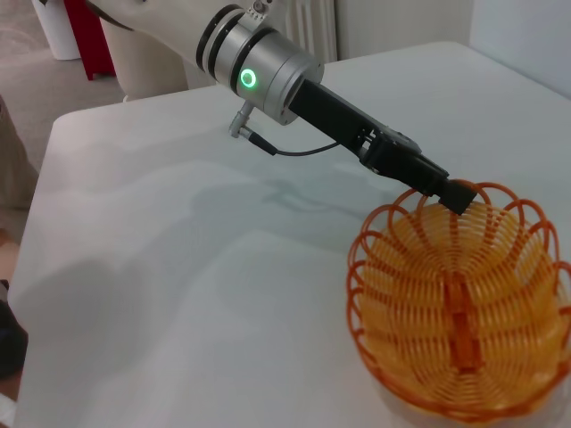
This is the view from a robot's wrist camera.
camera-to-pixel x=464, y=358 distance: 12 inches
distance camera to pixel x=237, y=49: 14 inches
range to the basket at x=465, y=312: 13 inches
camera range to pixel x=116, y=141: 25 inches
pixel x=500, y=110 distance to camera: 24 inches
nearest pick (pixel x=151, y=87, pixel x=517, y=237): Pixel x=517, y=237
